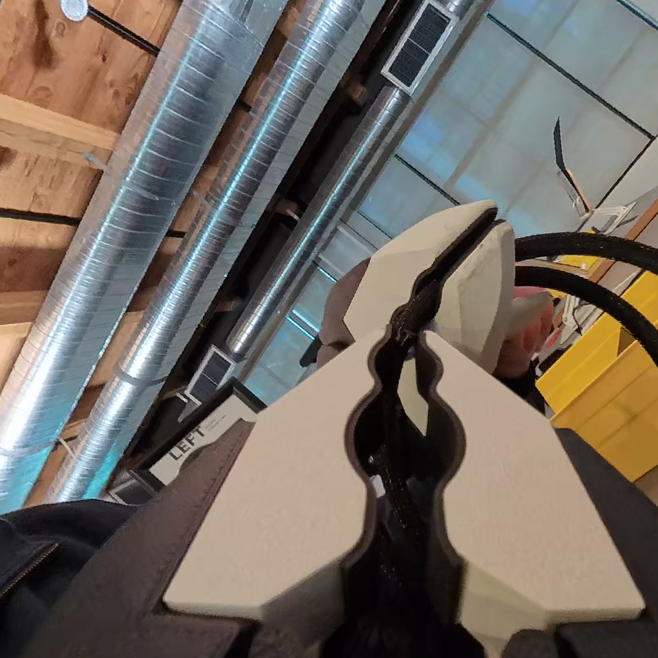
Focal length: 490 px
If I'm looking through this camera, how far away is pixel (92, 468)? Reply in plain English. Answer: That's 4535 mm.
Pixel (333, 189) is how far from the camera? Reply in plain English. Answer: Depth: 4861 mm.
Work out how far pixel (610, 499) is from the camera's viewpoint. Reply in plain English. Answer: Close to 71 mm.
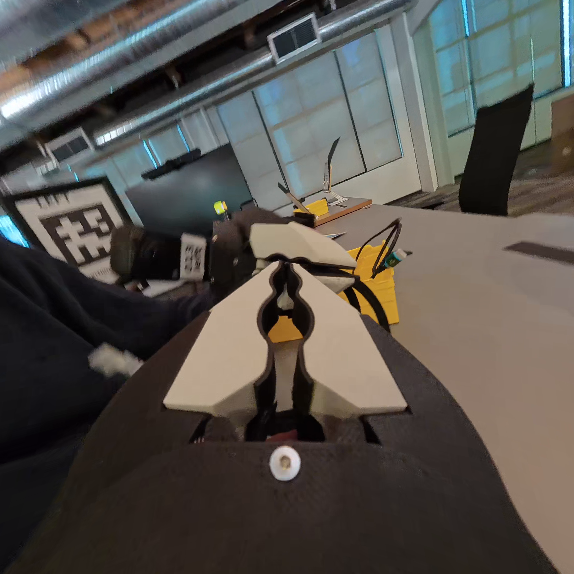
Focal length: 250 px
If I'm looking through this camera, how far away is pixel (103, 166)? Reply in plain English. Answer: That's 4795 mm.
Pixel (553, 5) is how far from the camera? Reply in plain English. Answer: Depth: 3939 mm.
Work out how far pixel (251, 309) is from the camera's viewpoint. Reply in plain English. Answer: Close to 96 mm.
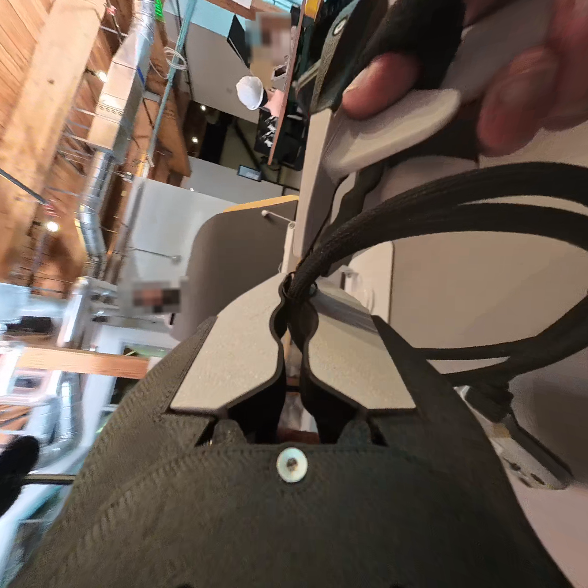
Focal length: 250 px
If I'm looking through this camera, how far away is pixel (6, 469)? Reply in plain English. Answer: That's 1282 mm.
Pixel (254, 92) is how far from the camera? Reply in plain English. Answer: Depth: 1961 mm.
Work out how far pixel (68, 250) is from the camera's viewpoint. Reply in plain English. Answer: Close to 3494 mm.
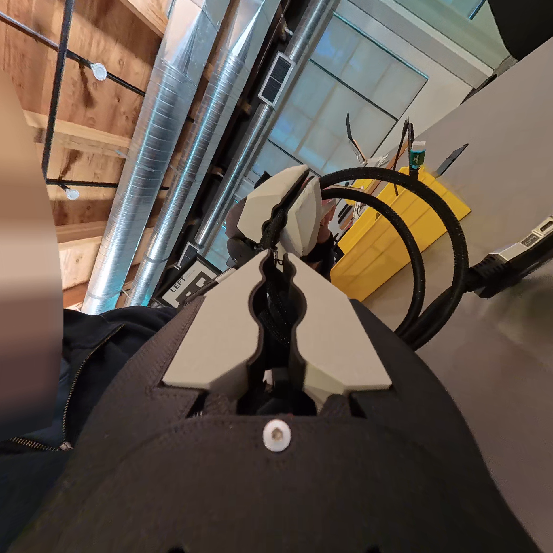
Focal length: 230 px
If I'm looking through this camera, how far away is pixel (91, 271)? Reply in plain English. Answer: That's 3843 mm.
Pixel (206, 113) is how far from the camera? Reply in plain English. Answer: Depth: 2989 mm.
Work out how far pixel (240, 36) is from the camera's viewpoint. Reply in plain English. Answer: Close to 2646 mm.
